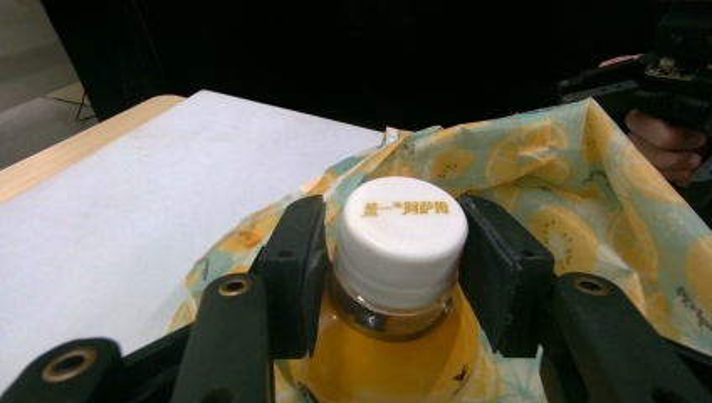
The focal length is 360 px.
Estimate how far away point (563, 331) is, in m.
0.06
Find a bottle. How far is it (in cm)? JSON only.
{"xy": [397, 350], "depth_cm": 7.8}
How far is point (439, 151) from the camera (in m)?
0.21
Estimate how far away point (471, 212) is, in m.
0.09
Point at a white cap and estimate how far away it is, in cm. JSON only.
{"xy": [403, 222], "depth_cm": 7.0}
